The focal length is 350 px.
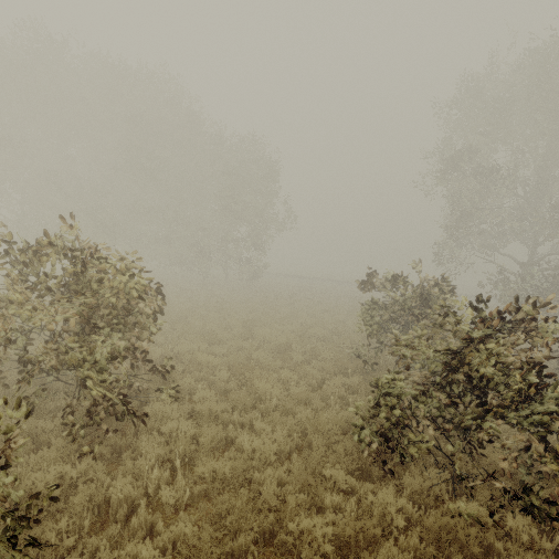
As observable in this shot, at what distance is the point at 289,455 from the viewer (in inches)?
257

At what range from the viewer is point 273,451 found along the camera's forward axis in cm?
627

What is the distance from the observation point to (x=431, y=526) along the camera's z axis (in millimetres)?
4618

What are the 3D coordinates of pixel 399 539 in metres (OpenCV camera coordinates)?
(1.67, 3.67, 4.83)

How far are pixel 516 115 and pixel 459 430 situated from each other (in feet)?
79.1

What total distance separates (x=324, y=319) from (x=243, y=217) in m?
12.4

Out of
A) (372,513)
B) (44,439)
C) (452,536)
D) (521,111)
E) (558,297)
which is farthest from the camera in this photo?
(521,111)

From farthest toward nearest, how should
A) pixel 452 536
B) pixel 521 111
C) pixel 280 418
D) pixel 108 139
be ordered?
pixel 108 139 > pixel 521 111 > pixel 280 418 > pixel 452 536

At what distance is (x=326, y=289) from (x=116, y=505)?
29.2 metres

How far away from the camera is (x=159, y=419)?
21.4 feet

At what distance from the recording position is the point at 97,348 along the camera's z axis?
17.2ft

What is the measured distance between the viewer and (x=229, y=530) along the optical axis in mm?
4357

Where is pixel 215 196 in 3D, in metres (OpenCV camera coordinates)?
(-4.75, -5.98, 26.14)

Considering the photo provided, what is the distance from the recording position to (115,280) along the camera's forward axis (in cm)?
598

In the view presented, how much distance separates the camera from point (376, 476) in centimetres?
600

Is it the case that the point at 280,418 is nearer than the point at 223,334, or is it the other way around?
the point at 280,418

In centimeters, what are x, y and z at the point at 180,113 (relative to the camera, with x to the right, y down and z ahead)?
(-781, -1279, 2811)

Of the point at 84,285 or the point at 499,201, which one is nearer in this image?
the point at 84,285

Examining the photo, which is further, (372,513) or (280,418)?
(280,418)

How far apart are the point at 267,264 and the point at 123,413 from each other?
22.9 meters

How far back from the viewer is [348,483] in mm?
5601

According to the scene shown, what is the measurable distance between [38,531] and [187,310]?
12.7m

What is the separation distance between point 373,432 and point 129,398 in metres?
4.70
